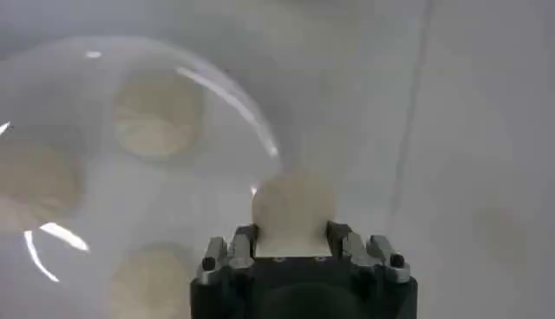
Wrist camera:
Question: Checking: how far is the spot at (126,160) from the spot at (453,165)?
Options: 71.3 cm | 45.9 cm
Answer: 45.9 cm

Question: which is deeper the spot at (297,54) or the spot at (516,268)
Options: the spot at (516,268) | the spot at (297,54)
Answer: the spot at (516,268)

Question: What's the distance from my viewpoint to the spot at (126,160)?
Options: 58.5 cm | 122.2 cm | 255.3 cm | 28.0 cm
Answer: 28.0 cm

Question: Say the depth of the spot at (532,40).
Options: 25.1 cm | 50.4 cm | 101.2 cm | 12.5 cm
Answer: 50.4 cm

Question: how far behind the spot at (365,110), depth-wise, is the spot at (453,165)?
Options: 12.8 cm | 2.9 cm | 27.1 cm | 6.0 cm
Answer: 6.0 cm

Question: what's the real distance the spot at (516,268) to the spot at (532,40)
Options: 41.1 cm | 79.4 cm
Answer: 41.1 cm

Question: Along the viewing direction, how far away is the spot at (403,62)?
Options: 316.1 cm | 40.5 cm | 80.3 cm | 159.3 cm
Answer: 40.5 cm

